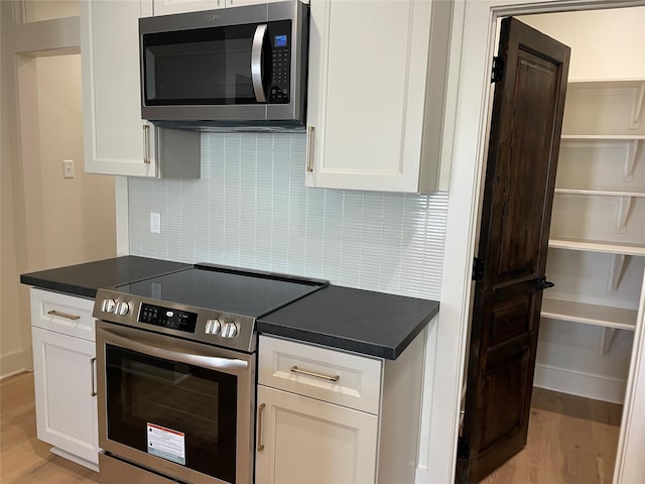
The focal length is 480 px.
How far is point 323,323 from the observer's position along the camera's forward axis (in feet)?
5.45

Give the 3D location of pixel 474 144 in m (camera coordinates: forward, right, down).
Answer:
(1.88, 0.60, -0.38)

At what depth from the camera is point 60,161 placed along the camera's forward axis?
3.25 m

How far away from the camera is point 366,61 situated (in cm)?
173

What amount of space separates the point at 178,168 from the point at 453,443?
5.87 feet

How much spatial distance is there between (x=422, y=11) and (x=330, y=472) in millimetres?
1609

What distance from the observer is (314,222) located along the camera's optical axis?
2229mm

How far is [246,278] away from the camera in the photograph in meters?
2.26

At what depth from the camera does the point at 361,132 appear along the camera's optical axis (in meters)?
1.77

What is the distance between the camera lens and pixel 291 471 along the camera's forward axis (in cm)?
170

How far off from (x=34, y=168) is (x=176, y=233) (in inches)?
49.0

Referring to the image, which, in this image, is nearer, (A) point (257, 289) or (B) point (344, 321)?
(B) point (344, 321)

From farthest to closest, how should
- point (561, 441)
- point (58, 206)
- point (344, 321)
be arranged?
point (58, 206) → point (561, 441) → point (344, 321)

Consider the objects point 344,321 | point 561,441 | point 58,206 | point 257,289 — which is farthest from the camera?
point 58,206

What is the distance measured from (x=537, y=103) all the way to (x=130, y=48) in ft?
6.05

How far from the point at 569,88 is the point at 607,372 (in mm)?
1825

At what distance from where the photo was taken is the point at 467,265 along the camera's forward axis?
1959 mm

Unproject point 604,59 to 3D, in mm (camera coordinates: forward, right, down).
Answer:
(2855, 1684, -1087)

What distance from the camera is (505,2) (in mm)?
1763

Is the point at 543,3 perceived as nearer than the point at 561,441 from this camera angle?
Yes

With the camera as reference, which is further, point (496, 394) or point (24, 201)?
point (24, 201)

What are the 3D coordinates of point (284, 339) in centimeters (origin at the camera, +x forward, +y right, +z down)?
(164, -13, 33)

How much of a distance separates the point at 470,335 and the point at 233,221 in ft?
4.18
